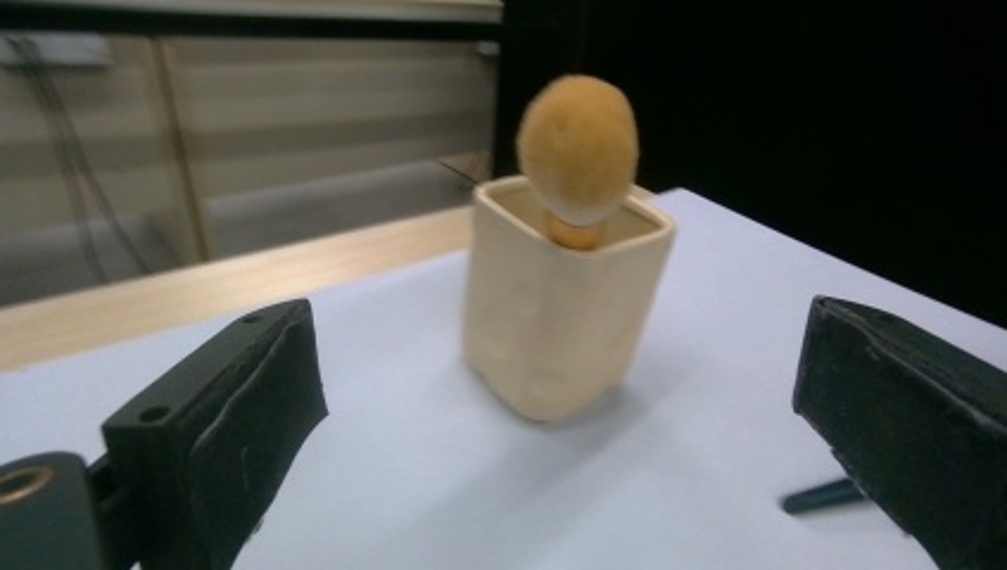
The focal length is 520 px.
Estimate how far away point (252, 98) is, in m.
1.266
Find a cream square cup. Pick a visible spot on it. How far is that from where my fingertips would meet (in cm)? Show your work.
Where the fingertips would meet: at (547, 319), depth ≈ 11.4 cm
Cream square cup: at (556, 300), depth ≈ 22.9 cm
Ahead = object depth − fingertip depth = 22.9 − 11.4 = 11.5 cm
Right of the fingertips ≈ 1.4 cm
Down from the fingertips ≈ -0.1 cm
Total distance = √(ahead² + right² + down²) = √(11.5² + 1.4² + (-0.1)²) = 11.6 cm
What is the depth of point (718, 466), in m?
0.270
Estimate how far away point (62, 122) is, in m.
1.030
